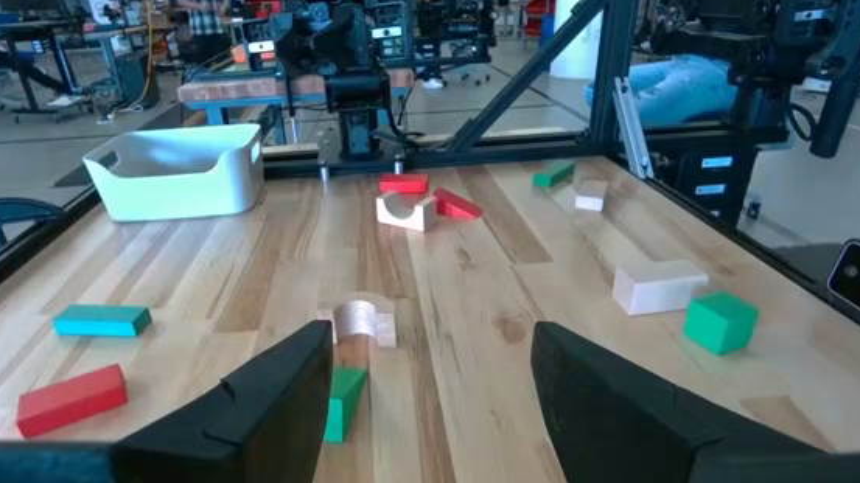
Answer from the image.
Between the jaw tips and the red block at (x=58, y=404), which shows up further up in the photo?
The jaw tips.

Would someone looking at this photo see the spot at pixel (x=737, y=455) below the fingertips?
Yes.

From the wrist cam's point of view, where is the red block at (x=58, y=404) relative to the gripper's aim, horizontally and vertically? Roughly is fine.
227mm left, then 142mm down.

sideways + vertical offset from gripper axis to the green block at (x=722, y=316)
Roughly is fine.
214mm right, then 99mm down.

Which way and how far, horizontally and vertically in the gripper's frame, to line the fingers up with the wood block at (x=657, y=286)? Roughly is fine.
191mm right, then 97mm down.

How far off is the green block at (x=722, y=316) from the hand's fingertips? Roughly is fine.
About 318mm.

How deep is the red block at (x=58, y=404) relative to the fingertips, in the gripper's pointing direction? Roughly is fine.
About 172mm.

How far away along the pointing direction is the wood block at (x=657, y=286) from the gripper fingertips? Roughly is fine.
About 262mm.

